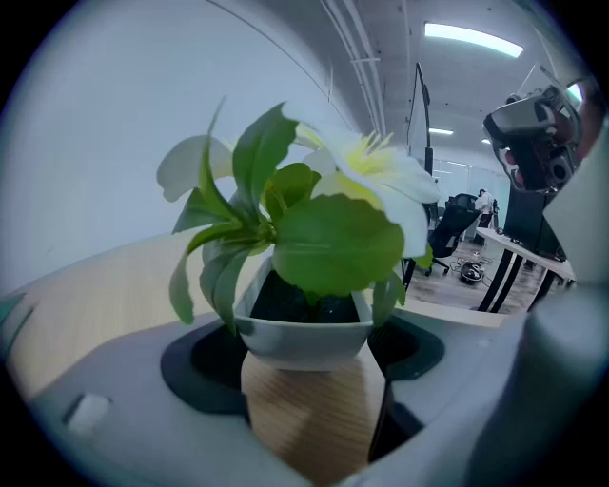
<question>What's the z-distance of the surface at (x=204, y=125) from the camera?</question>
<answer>About 448 millimetres from the camera.</answer>
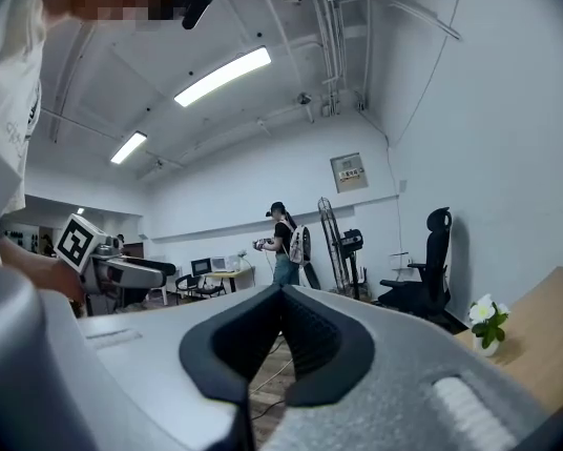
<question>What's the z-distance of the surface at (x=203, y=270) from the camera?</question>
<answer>About 2290 millimetres from the camera.</answer>
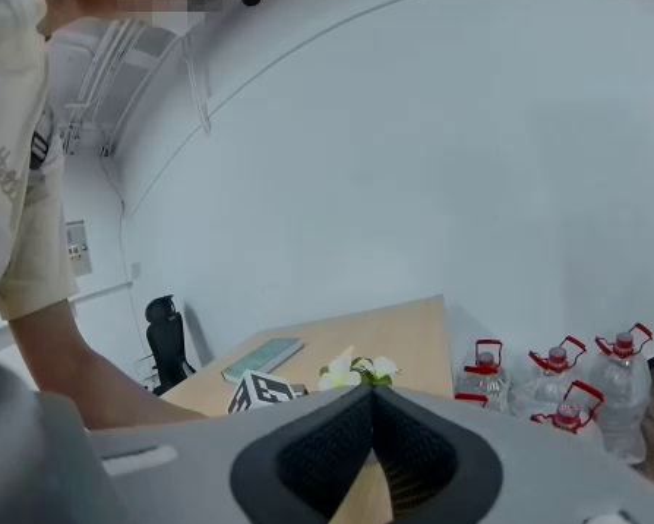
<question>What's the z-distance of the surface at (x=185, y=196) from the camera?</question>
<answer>About 1444 millimetres from the camera.</answer>
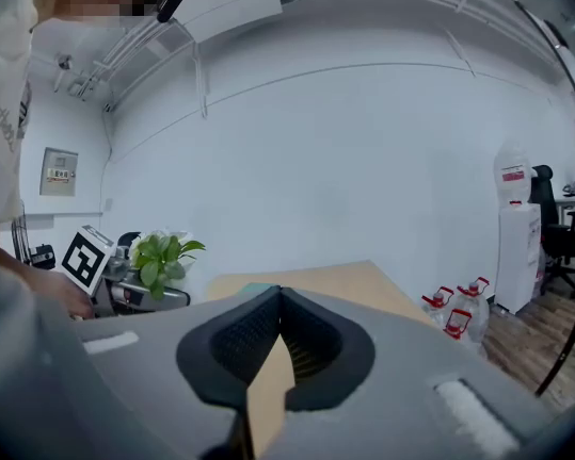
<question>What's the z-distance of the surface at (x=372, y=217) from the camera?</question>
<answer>About 913 millimetres from the camera.</answer>
